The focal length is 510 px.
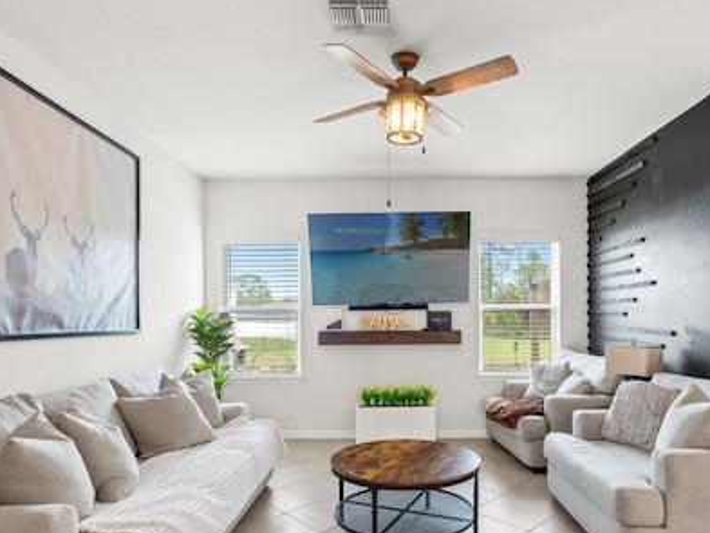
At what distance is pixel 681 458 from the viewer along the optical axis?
2.30 metres

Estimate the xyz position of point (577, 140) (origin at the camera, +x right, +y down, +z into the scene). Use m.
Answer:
(1.88, -1.05, 4.22)

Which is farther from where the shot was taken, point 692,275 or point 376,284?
point 376,284

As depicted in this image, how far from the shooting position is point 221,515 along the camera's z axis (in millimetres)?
2472

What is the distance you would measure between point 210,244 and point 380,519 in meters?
3.57

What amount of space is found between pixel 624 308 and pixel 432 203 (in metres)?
2.18

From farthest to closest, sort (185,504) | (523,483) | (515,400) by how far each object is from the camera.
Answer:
(515,400)
(523,483)
(185,504)

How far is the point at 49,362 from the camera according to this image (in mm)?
3071

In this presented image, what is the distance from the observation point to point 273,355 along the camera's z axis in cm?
557

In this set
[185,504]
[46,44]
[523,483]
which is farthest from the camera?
[523,483]

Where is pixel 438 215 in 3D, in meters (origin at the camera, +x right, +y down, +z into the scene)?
(0.90, -0.52, 5.40)

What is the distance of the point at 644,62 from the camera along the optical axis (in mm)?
2899

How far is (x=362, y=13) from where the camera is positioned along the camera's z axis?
2459 mm

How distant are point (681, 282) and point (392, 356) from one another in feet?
9.31

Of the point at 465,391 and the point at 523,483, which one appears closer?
the point at 523,483

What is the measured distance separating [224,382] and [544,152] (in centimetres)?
368

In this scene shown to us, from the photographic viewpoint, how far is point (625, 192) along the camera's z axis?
4.48 metres

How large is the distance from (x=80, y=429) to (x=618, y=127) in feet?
13.5

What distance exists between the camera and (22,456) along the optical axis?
202cm

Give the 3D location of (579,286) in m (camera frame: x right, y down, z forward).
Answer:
(2.45, 0.22, 5.32)

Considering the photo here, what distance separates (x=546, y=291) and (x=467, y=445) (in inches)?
74.0

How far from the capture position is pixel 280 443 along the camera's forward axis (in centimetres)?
386

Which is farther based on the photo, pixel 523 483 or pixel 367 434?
pixel 367 434
